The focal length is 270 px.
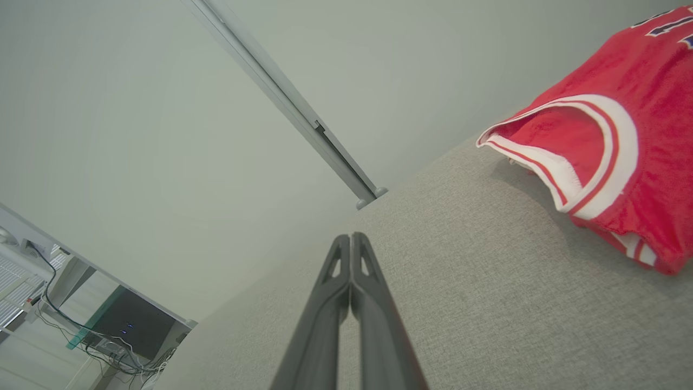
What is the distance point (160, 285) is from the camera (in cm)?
110.4

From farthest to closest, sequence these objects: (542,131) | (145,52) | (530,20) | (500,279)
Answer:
1. (145,52)
2. (530,20)
3. (542,131)
4. (500,279)

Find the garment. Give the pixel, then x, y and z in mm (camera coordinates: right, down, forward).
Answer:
(612, 146), at (182, -47, 172)

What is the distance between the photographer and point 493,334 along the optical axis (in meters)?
0.190

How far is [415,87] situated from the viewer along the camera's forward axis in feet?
2.191

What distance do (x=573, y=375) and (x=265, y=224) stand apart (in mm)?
871

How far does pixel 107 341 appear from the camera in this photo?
180.6 centimetres

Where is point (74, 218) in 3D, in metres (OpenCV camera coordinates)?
(-0.954, 0.008, 0.930)

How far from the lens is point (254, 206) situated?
0.878m

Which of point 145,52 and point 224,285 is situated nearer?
point 145,52

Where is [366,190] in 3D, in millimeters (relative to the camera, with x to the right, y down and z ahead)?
(73, -80, 845)

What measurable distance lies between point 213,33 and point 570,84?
71.4 centimetres

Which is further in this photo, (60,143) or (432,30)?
(60,143)

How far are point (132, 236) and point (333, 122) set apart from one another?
84.3 cm

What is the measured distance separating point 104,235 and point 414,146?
1128mm

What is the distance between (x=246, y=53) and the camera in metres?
0.652

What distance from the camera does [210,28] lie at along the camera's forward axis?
24.24 inches

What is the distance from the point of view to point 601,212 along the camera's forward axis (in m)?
0.156
